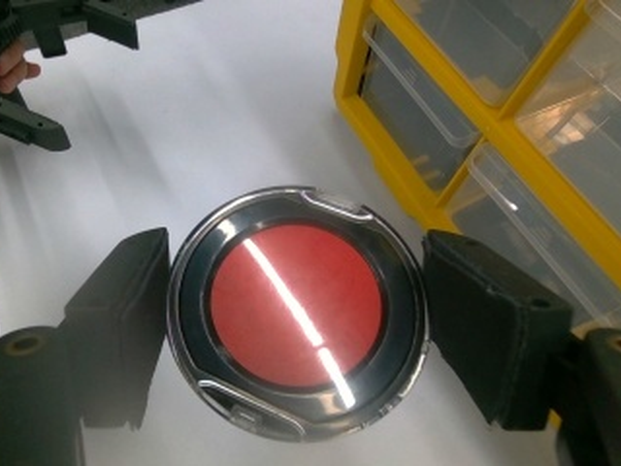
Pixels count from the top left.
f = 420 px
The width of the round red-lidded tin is 0.05 meters.
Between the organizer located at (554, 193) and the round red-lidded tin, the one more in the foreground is the round red-lidded tin.
